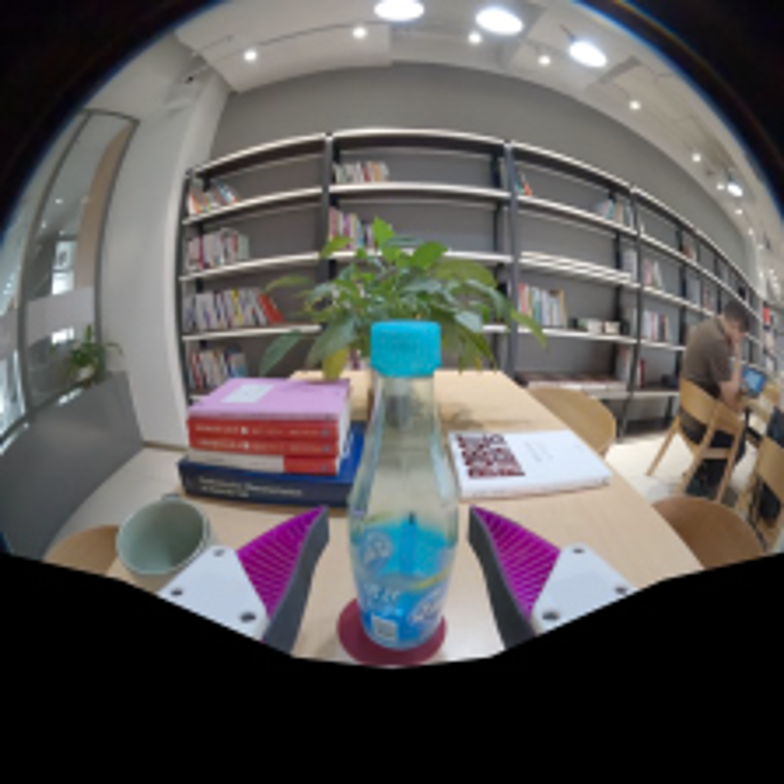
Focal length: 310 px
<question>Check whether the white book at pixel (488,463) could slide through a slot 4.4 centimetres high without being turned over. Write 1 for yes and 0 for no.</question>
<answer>1</answer>
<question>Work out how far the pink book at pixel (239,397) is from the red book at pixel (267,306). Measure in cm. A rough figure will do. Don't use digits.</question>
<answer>One hundred sixty-three centimetres.</answer>
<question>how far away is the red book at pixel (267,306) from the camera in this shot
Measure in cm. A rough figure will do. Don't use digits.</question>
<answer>One hundred seventy-eight centimetres.</answer>
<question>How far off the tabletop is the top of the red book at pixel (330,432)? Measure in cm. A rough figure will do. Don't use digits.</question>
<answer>Ten centimetres.</answer>
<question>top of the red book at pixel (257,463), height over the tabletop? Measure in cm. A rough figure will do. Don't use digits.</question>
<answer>Seven centimetres.</answer>
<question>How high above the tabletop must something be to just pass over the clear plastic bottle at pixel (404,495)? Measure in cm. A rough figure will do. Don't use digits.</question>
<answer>Twenty-three centimetres.</answer>
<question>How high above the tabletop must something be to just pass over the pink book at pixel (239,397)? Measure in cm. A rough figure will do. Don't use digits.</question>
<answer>Twelve centimetres.</answer>
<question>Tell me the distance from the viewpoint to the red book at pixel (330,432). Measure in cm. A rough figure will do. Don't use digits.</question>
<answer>Thirty-three centimetres.</answer>
